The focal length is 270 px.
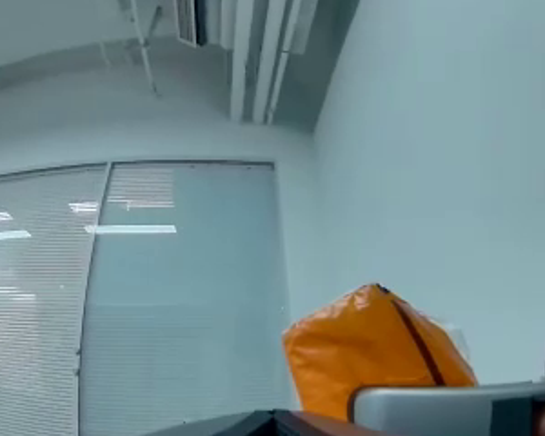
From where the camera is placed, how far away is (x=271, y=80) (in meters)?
1.803

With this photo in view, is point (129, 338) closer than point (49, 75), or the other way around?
point (129, 338)

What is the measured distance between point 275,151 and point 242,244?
2.456 ft

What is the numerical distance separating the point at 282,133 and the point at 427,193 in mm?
1403

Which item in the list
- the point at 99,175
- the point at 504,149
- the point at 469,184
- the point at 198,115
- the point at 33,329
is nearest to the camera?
the point at 504,149

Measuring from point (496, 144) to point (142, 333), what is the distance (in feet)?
5.176

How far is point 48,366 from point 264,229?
56.80 inches

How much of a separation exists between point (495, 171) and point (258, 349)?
122.9 cm

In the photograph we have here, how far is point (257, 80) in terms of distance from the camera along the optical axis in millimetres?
1811

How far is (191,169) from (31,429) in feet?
5.895

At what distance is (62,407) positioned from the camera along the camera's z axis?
0.960 metres

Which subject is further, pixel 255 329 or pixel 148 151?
pixel 148 151

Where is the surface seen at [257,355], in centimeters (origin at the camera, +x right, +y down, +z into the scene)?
(-8.0, 69.1, 126.2)

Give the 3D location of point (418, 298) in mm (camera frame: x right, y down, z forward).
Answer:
(474, 244, 790)

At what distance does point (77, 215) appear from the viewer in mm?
1513

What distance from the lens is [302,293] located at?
4.777 ft

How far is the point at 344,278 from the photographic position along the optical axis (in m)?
1.353

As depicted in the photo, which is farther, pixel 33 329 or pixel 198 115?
pixel 198 115

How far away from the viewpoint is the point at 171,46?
2210 millimetres

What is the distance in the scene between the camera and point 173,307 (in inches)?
52.13

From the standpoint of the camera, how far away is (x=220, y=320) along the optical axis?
1.327 meters

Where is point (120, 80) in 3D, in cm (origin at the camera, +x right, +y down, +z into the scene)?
(-126.0, -121.7, 213.9)

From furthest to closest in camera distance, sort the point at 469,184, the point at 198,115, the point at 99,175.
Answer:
the point at 198,115, the point at 99,175, the point at 469,184
